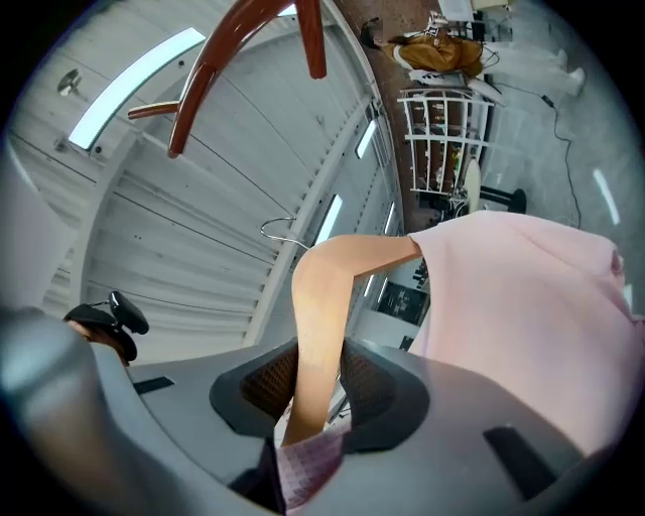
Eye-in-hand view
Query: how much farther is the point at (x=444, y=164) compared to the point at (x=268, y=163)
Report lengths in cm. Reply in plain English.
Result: The gap is 138 cm.
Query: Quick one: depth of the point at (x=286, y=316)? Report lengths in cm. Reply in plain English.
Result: Approximately 248 cm.
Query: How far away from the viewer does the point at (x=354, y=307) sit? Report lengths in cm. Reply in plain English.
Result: Roughly 478 cm.
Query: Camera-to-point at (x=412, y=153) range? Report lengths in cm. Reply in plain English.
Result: Depth: 323 cm.
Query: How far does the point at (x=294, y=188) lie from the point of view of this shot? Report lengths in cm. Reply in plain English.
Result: Estimated at 196 cm.
